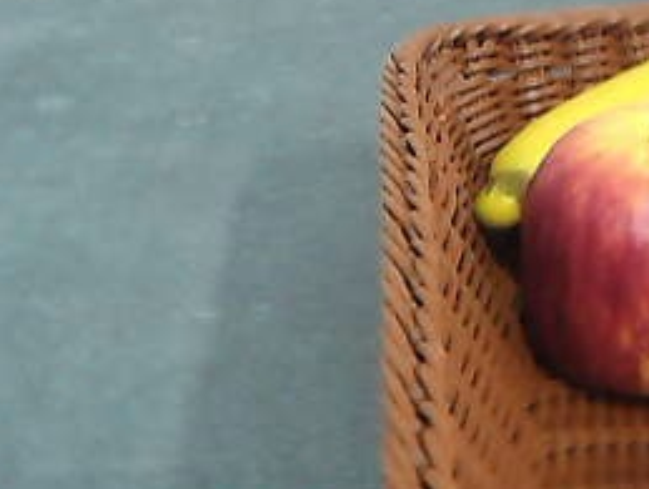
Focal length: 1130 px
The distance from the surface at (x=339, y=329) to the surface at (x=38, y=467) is 3.9 inches.
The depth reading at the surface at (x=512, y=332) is 12.2 inches.
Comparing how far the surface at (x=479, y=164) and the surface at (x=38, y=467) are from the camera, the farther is the surface at (x=479, y=164).
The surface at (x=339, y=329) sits 13.9 inches from the camera.
